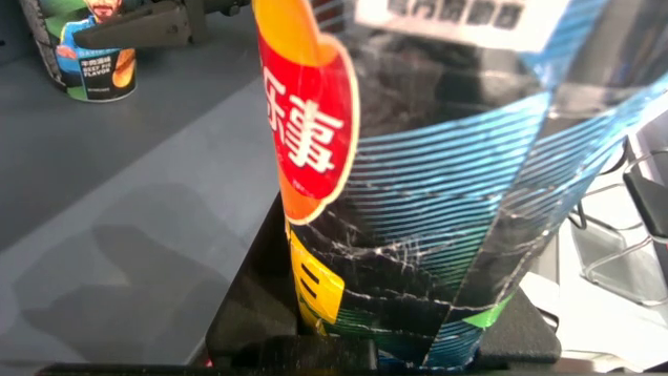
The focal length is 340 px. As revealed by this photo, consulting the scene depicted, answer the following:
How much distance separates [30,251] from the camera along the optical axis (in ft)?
0.681

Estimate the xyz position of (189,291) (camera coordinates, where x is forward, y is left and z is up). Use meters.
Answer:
(0.230, 0.098, -0.070)

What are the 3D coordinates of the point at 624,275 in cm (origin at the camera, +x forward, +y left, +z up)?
(122.1, -104.7, -31.6)

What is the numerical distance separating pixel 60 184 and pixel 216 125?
0.453 ft

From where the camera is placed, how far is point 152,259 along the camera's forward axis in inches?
9.18

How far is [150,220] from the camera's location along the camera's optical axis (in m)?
0.250

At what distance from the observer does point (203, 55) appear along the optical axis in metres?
0.398

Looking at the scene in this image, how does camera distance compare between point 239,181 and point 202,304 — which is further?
point 239,181

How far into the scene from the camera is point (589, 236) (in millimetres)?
1303

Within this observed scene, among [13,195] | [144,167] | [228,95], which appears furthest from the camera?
[228,95]

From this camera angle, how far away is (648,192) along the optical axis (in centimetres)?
110.9

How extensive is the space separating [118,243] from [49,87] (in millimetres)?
168

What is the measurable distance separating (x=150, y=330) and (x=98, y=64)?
0.704 feet

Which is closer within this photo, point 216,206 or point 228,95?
point 216,206

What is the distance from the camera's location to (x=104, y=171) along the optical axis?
261 mm

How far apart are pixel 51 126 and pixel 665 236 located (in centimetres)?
139.7

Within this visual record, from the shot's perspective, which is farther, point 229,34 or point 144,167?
point 229,34

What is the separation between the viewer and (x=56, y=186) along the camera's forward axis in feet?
0.784

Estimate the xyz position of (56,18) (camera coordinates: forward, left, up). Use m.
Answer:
(0.246, 0.200, 0.122)

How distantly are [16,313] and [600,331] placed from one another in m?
1.354

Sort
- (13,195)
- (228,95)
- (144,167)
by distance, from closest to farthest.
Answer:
(13,195) → (144,167) → (228,95)

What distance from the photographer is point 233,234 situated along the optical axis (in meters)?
0.269

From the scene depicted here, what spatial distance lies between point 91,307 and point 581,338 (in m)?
1.260
